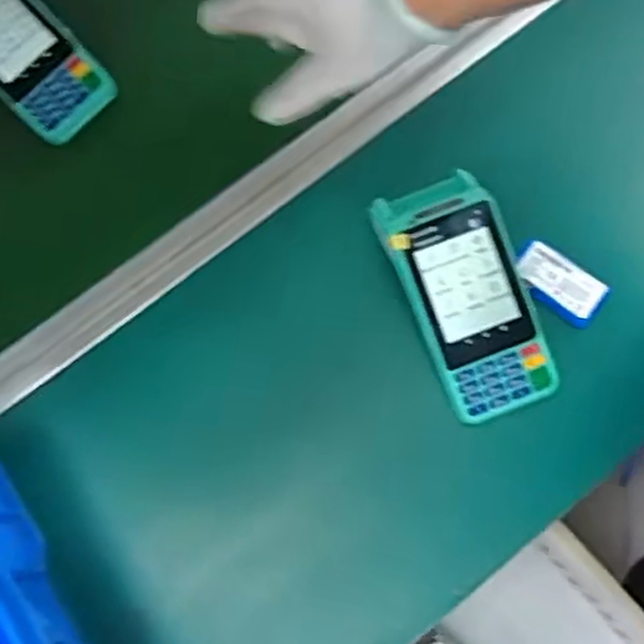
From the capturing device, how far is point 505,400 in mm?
512

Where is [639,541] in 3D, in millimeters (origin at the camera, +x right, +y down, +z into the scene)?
(480, 328, 1155)

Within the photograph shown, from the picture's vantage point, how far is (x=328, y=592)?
1.664ft

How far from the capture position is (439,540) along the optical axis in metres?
0.511

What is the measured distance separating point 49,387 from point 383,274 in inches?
10.43

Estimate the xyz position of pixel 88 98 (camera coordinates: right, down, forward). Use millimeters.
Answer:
(-192, -185, 594)

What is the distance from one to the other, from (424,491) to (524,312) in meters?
0.142

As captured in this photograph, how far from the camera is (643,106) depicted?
21.91 inches

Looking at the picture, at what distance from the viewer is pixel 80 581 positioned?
1.697 ft

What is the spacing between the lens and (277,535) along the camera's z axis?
0.520 m

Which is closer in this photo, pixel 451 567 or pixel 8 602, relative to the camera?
pixel 8 602

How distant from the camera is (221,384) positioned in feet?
1.795

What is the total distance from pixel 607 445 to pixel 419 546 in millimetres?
149

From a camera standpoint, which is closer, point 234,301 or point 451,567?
point 451,567

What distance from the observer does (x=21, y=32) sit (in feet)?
1.929

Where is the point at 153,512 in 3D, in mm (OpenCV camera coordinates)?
(-118, 132, 527)

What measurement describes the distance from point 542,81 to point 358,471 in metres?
0.319

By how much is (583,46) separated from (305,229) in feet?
0.817

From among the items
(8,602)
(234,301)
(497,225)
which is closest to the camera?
(8,602)

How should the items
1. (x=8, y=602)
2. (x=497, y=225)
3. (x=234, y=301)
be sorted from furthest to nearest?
1. (x=234, y=301)
2. (x=497, y=225)
3. (x=8, y=602)

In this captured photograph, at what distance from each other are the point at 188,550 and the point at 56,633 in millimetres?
95

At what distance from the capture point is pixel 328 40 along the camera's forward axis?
0.441 metres

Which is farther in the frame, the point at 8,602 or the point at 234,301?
the point at 234,301
